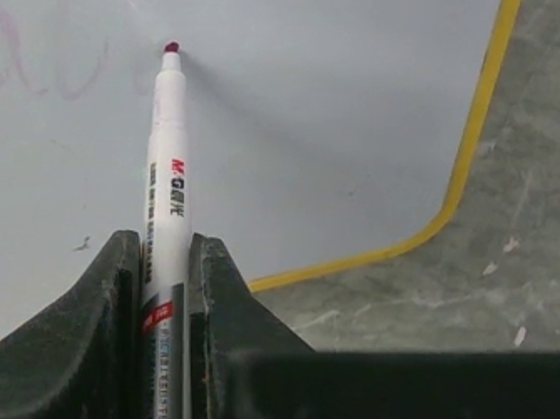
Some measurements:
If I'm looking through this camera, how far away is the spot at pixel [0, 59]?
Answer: 6.7 inches
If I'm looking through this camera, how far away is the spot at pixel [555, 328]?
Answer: 13.2 inches
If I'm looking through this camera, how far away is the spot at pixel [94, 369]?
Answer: 3.8 inches
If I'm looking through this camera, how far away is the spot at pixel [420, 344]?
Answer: 12.7 inches
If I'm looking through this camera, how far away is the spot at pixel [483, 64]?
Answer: 8.9 inches
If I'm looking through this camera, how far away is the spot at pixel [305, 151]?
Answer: 9.1 inches
